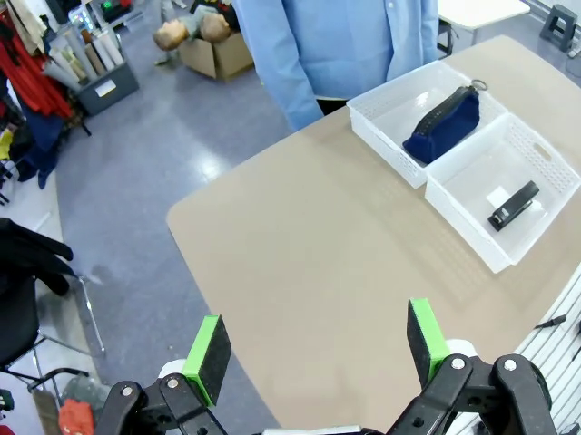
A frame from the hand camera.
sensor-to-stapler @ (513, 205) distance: 50.3 centimeters
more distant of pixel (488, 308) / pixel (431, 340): Pixel (488, 308)
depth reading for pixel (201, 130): 206.6 centimeters
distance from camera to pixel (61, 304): 155.1 centimeters
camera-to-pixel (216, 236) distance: 59.2 centimeters
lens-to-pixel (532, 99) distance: 67.3 centimeters
